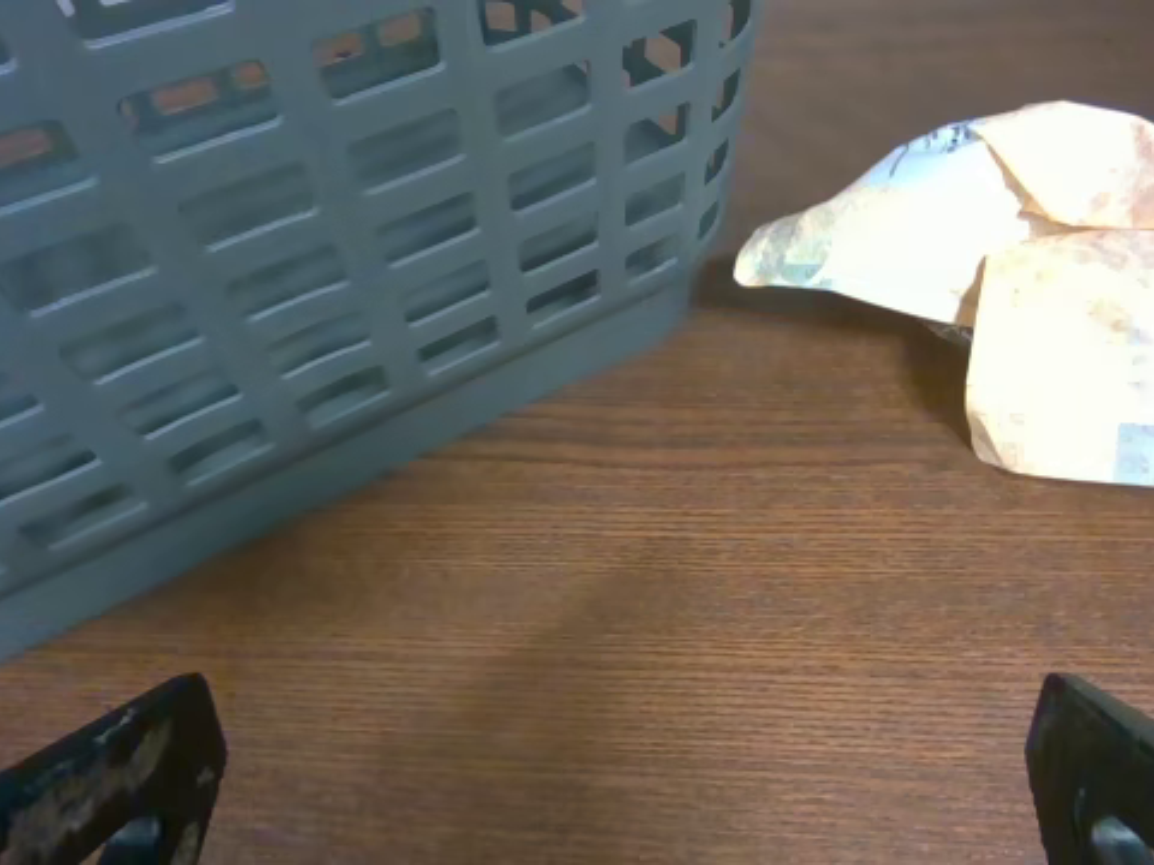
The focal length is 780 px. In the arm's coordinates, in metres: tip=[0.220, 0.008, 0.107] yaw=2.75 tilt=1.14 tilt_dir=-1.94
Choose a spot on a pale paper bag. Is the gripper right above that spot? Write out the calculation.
Pale paper bag: at (1121, 299)
Spot straight below the gripper: below the picture
Error right in the picture ≈ 0.148 m
Error up in the picture ≈ 0.155 m
Picture right, in the arm's axes = (cos(yaw), sin(yaw)) = (cos(2.75), sin(2.75)) = (-0.924, 0.382)
Picture up, in the arm's axes = (-sin(yaw), cos(yaw)) = (-0.382, -0.924)
Move = error right × picture right + error up × picture up = 0.148 × (-0.924, 0.382) + 0.155 × (-0.382, -0.924) = (-0.196, -0.087) m
Goal = tip + move = (0.220, 0.008) + (-0.196, -0.087) = (0.024, -0.079) m
Length of the move = √((-0.196)² + (-0.087)²) = 0.214 m
Lined up (within 0.02 m)? 0.214 ≥ 0.02, so no
